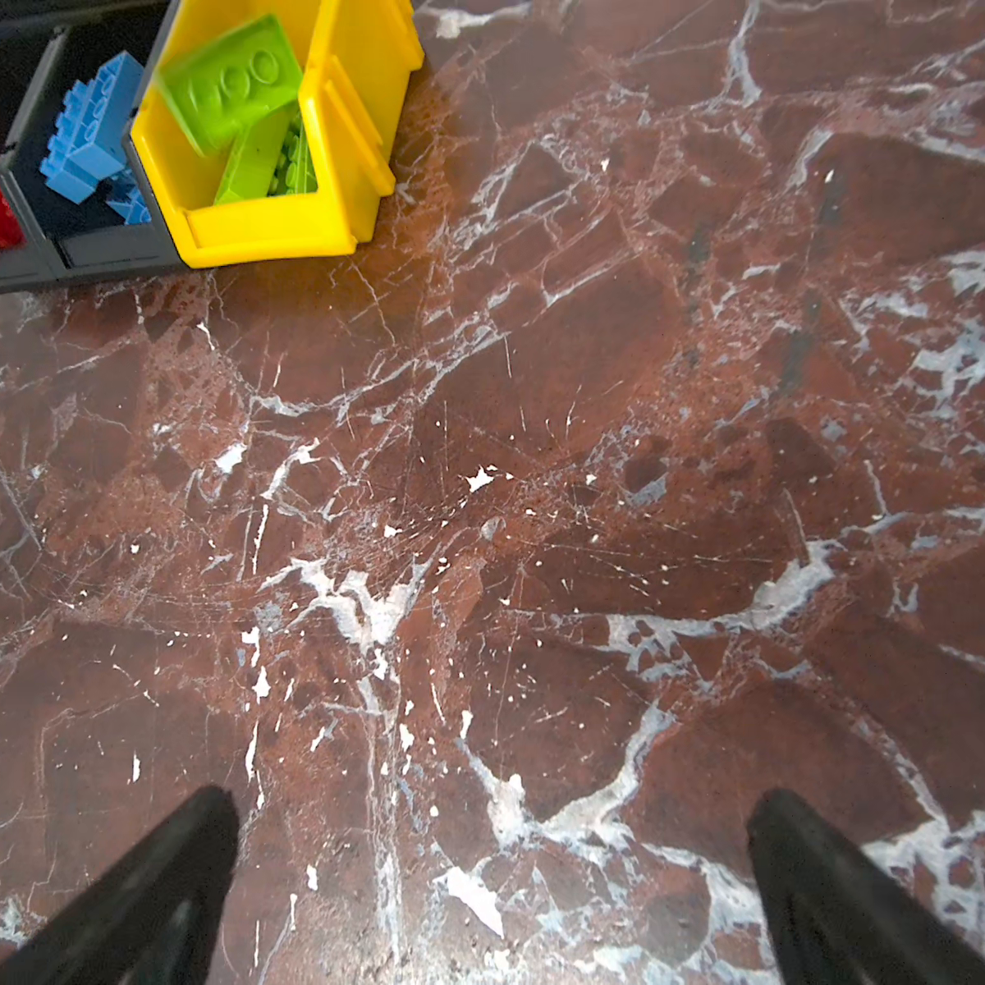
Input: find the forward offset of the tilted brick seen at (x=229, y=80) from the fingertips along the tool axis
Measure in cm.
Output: 29.8 cm
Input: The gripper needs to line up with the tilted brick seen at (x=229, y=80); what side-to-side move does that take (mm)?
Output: Left: 143 mm
